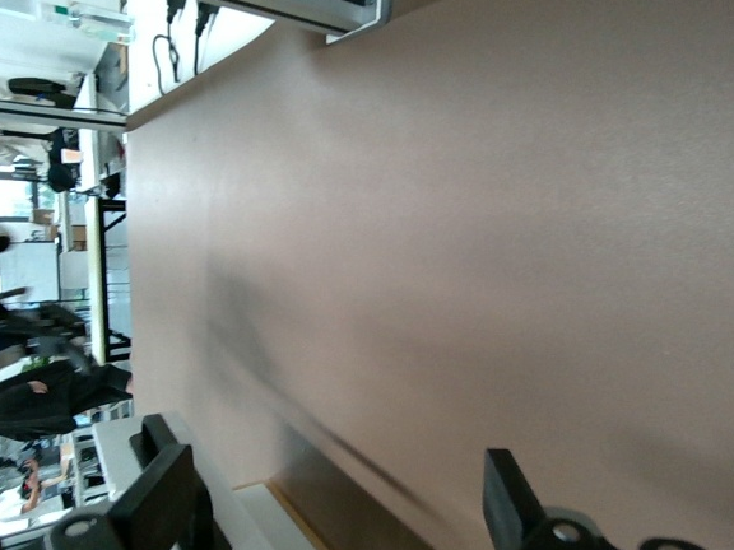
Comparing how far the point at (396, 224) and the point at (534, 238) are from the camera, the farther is the point at (396, 224).
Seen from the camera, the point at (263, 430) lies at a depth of 24.5 inches.
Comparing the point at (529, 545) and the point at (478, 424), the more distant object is the point at (478, 424).
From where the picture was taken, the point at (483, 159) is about 11.7 inches away.
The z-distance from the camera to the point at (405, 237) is 14.3 inches.
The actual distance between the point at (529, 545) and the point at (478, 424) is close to 8.6 inches.
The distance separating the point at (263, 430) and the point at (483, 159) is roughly 18.4 inches.
